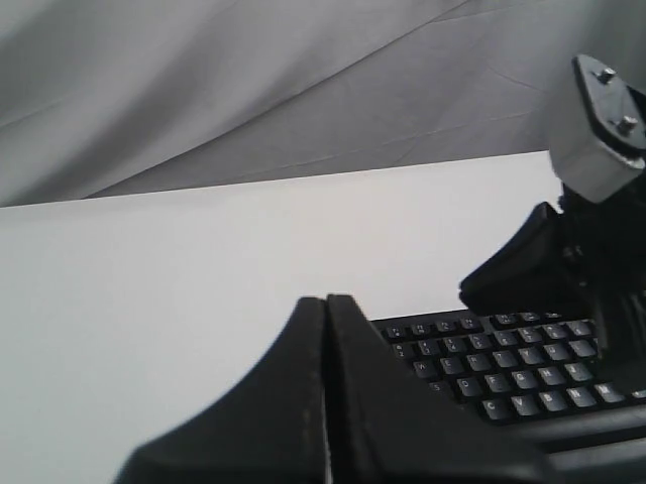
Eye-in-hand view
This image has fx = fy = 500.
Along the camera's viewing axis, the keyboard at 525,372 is 33.9 centimeters out.
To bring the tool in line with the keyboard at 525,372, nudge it right.
